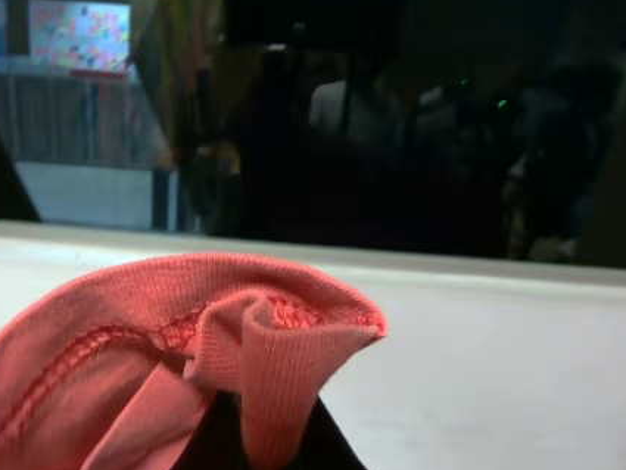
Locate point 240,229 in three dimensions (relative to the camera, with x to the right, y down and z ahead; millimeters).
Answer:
(-93, -8, 606)

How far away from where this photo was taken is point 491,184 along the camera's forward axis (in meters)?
0.613

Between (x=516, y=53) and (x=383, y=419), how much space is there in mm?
492

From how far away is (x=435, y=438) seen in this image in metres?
0.695

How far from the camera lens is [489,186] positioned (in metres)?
0.614

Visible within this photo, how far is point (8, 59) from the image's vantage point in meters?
0.507

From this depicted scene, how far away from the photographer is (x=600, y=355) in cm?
66.7

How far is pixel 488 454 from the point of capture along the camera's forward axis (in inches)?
28.11

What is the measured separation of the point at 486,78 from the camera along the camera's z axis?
56.4cm

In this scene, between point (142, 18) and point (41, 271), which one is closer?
point (142, 18)

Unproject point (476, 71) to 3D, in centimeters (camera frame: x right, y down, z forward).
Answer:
(18.5, -18.7, 55.9)

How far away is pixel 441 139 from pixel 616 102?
206 millimetres

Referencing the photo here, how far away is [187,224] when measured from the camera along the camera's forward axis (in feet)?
1.964

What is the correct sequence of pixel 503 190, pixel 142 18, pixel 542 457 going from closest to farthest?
1. pixel 142 18
2. pixel 503 190
3. pixel 542 457

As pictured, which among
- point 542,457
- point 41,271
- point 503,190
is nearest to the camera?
point 41,271

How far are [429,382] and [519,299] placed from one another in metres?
0.158

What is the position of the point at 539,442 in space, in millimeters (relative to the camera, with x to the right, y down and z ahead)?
(320, 295, 714)

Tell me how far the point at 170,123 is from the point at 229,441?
21.07 inches

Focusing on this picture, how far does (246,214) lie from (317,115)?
14.9cm

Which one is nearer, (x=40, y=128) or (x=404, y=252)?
(x=40, y=128)

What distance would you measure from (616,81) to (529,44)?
0.115 m

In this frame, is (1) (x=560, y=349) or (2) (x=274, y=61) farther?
(1) (x=560, y=349)

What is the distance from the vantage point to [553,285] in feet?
2.072
